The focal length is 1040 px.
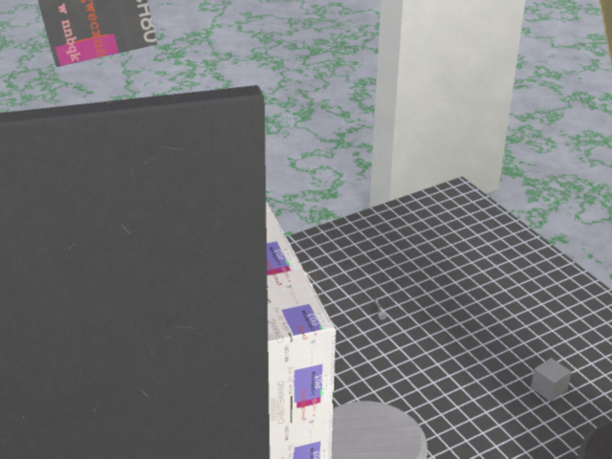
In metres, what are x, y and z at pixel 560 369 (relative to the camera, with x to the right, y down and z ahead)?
(0.203, 0.112, 0.834)

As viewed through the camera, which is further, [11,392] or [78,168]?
[11,392]

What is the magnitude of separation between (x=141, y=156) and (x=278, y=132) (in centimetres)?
229.7

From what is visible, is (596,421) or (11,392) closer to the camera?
(11,392)

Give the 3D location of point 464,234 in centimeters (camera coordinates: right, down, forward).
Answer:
(15.4, 0.5, 101.6)

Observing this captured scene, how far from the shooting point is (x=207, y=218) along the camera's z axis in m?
0.331

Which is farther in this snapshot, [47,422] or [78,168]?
[47,422]

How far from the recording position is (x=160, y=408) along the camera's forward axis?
37.4 cm

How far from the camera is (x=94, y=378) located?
358 millimetres

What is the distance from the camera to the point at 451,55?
6.875 ft

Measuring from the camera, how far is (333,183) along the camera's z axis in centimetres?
241.3

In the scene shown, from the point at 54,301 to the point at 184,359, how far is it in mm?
52

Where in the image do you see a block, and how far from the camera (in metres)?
[551, 380], 0.824 metres

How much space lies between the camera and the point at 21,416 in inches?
14.18

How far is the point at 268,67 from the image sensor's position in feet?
9.461

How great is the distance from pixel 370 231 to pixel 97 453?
2.163 ft

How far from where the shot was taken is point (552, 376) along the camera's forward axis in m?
0.828

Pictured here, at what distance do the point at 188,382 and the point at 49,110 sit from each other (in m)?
0.117
